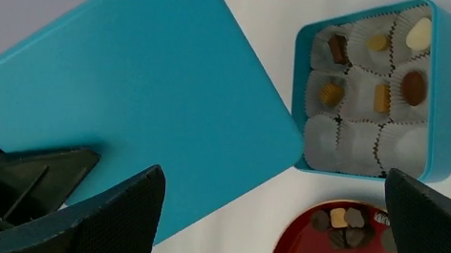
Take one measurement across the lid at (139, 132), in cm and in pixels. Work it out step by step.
Real size ~ 17.5 cm
Edge pixels: (69, 13), (192, 222)
Size in pixels = sqrt((192 - 69)**2 + (222 - 13)**2) = 243 px
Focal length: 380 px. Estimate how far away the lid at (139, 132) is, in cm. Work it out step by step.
Depth = focal length * real size / size in pixels = 380 * 17.5 / 243 = 27.4 cm
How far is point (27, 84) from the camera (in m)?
0.236
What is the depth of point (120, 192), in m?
0.112
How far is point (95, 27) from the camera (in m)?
0.232
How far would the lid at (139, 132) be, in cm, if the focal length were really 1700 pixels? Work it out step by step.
Depth = focal length * real size / size in pixels = 1700 * 17.5 / 243 = 122.4 cm
